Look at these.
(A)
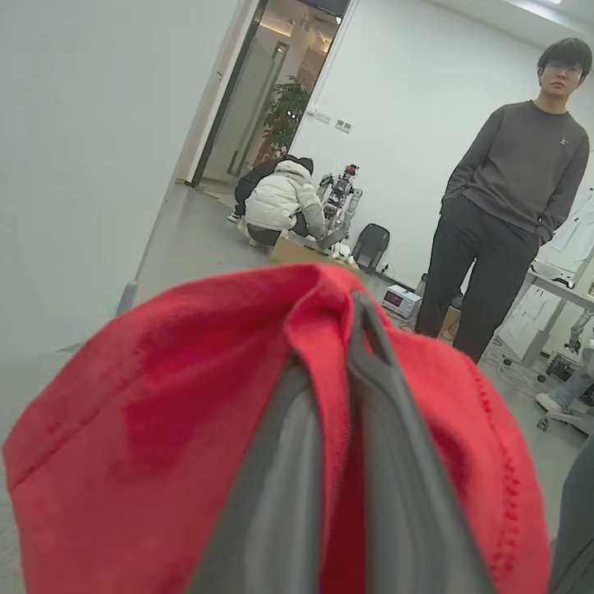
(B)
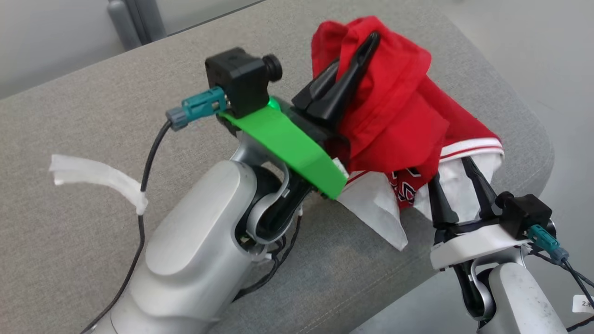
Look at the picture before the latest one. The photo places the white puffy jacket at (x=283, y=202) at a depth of 10.2 feet.
